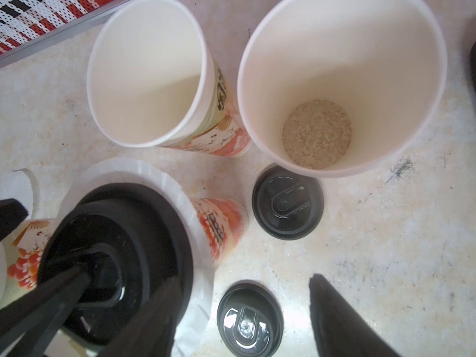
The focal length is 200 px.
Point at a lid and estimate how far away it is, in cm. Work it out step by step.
Location: (287, 194)
Edges: (252, 193), (321, 217)
Span in the image = sqrt((321 - 252)^2 + (217 - 193)^2) = 73 px
Real span ≈ 8.6 cm
Distance = focal length * real span / span in the image = 200 * 8.6 / 73 = 23.6 cm
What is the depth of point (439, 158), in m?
0.219
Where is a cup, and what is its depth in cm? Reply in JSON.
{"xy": [140, 63], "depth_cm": 16.0}
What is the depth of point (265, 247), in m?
0.271
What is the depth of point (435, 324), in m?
0.217
